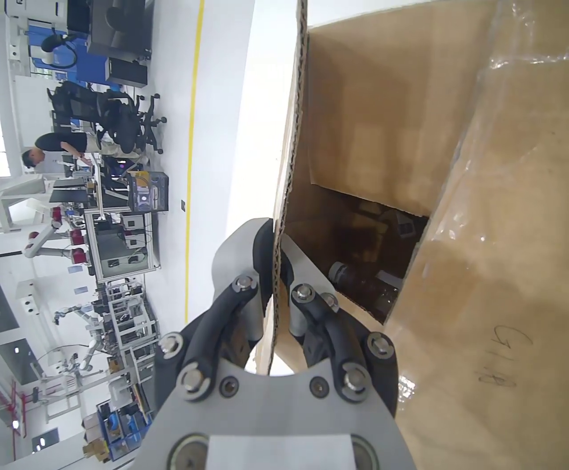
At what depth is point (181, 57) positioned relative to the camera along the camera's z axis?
6.437 ft

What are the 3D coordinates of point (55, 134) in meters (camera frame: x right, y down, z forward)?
(-2.661, -1.227, 2.343)

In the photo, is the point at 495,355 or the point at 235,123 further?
the point at 235,123

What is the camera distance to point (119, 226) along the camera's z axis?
128.87 inches

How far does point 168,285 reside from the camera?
328.8 centimetres

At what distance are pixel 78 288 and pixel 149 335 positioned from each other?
77.73 inches

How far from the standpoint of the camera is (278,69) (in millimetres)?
376

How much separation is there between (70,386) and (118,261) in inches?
135.80

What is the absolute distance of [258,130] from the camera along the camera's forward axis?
0.441 m

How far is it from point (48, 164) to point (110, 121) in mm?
2846

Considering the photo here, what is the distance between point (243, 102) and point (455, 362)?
0.535 meters

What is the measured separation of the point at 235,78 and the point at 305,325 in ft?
5.791

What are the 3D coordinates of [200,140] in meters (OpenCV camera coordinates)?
(-0.684, -0.861, 1.893)

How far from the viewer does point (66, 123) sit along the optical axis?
2.355m

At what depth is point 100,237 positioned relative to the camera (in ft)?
10.312

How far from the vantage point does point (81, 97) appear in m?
2.121

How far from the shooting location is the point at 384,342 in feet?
0.239

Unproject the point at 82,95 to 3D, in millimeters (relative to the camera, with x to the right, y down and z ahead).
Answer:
(-2098, -1530, 2114)

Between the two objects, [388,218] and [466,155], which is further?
[388,218]

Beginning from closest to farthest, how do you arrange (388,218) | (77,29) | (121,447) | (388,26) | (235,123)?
(388,26) < (388,218) < (235,123) < (77,29) < (121,447)

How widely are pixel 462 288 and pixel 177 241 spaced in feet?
9.514

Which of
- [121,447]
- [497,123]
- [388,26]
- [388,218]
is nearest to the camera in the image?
[497,123]

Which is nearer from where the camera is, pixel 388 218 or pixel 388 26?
pixel 388 26
